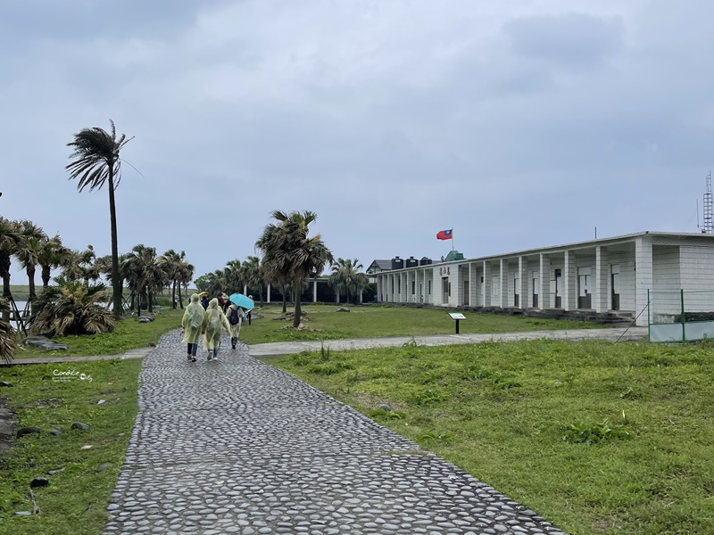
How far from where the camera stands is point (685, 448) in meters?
6.40

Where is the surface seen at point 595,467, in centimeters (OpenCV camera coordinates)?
(234, 196, 595)

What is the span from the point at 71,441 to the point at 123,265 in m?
49.6

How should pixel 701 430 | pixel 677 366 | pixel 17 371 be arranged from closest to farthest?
1. pixel 701 430
2. pixel 677 366
3. pixel 17 371

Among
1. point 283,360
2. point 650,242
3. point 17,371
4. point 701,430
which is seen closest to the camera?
point 701,430

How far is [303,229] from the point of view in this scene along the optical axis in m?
30.0

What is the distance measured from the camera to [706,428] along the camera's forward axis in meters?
7.26

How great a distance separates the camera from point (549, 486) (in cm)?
549

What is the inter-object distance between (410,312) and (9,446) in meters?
43.9

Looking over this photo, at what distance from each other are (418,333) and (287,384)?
13441 millimetres

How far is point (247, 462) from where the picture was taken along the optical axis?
248 inches

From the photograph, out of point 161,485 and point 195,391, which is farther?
point 195,391

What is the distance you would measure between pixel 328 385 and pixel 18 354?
1104cm

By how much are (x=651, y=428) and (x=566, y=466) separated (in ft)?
6.56

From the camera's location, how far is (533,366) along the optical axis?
42.2ft

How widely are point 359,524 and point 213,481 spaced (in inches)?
68.3

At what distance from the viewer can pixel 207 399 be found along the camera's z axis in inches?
398

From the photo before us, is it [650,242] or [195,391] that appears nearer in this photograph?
[195,391]

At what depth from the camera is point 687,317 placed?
23.8m

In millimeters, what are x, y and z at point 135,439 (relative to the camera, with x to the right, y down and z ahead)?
(-2671, 2069, 7320)

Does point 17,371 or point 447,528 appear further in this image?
point 17,371

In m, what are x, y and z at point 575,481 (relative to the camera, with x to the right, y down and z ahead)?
(2.01, 1.97, 5.61)

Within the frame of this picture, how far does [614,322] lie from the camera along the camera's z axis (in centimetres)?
3078
